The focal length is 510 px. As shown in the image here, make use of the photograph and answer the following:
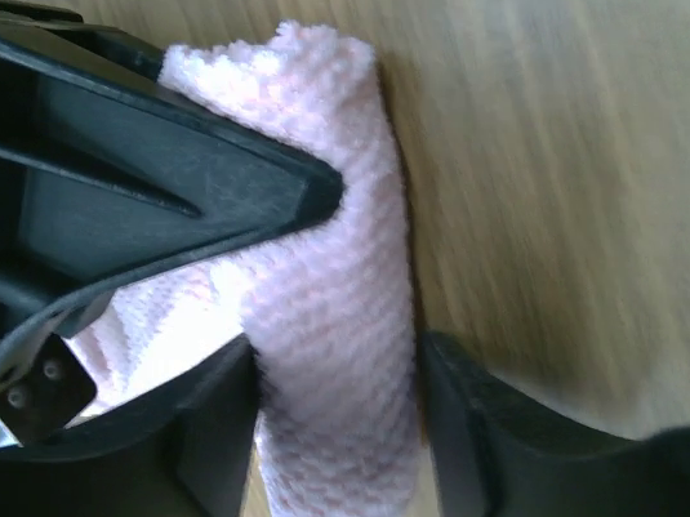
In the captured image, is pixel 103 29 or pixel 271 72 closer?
pixel 271 72

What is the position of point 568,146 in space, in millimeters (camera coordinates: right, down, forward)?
(52, -26, 116)

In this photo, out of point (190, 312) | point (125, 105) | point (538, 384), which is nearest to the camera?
point (125, 105)

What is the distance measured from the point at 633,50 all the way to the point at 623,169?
24 millimetres

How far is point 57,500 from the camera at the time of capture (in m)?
0.048

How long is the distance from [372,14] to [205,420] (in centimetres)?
10.5

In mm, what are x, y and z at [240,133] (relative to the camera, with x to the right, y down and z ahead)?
(-23, -28, 115)

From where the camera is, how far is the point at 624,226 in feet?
0.374

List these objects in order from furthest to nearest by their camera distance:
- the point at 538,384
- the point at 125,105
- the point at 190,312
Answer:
the point at 190,312 > the point at 538,384 > the point at 125,105

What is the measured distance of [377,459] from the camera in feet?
0.450

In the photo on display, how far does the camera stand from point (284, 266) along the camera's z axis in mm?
128

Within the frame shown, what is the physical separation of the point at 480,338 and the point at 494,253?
2.6 cm

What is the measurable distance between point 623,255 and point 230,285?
0.098m

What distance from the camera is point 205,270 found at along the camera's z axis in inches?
6.92

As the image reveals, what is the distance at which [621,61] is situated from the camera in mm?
106

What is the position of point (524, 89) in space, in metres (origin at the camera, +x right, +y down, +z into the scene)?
(0.042, -0.039, 0.117)

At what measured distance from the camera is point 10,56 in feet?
0.340

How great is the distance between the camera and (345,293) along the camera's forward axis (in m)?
0.129

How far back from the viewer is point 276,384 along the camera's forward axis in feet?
0.434

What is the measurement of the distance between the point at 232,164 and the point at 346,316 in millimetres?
46

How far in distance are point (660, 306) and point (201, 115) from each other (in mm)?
114

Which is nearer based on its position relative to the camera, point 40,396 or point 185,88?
point 185,88

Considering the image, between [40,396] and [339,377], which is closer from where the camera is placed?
[339,377]
